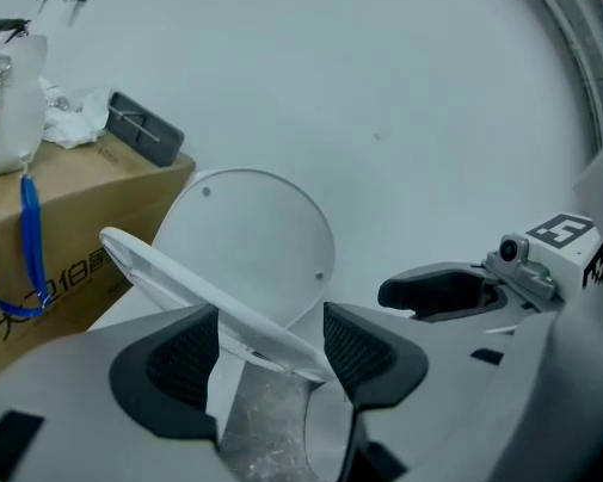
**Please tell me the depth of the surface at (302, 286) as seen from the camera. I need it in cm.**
It's 38.9 cm away.

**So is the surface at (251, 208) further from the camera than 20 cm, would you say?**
yes

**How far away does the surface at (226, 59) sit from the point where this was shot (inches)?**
I'd say 13.7 in.

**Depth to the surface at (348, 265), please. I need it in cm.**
Approximately 64.5 cm.

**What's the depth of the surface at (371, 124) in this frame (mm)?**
Maybe 449 mm.

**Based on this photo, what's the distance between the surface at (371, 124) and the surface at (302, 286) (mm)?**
Best guess: 481 mm.

